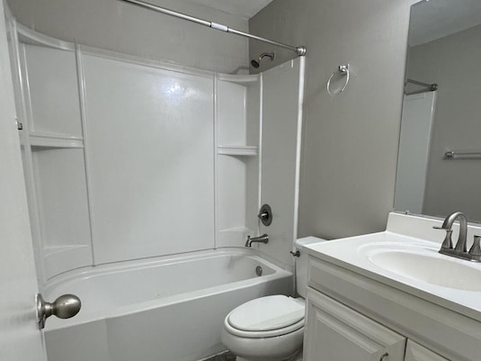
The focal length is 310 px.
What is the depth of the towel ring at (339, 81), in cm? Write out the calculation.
Edge pixels: (347, 64), (331, 95)
Real size ≈ 19.0 cm
Size in pixels = √((347 − 331)² + (95 − 64)²) = 35 px
Depth = focal length × real size ÷ size in pixels = 310 × 19.0 ÷ 35 = 168.3 cm
